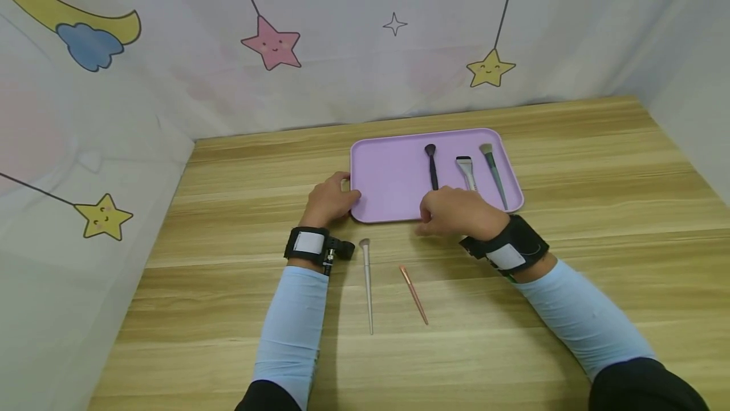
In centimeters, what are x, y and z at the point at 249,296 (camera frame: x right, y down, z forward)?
(-19.6, 16.5, 45.6)

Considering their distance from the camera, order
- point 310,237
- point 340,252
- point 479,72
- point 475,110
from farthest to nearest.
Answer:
point 475,110 > point 479,72 > point 340,252 > point 310,237

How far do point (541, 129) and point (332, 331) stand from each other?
1.890 feet

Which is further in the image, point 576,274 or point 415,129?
point 415,129

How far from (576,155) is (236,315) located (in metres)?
0.67

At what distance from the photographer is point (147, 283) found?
491 millimetres

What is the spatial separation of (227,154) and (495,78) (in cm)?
60.7

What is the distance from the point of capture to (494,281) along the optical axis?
0.44 meters

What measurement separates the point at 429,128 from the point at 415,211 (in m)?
0.22

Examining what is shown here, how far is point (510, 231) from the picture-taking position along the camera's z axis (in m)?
0.32

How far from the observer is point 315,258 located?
16.04 inches

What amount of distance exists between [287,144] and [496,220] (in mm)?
493

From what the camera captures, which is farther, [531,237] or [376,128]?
[376,128]

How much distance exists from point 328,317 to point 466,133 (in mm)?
469

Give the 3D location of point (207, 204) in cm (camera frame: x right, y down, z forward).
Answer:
(-33.2, -0.1, 57.0)

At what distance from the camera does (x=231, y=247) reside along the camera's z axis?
511 mm

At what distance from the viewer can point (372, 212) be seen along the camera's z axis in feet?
1.67

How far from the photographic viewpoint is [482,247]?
13.35 inches

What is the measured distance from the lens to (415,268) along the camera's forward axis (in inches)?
17.89

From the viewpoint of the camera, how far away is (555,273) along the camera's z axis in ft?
1.04

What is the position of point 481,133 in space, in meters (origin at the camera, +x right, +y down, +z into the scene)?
(0.230, -0.165, 0.576)

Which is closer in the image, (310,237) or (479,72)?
(310,237)

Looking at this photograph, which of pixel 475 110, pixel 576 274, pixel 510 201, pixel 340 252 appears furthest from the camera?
pixel 475 110
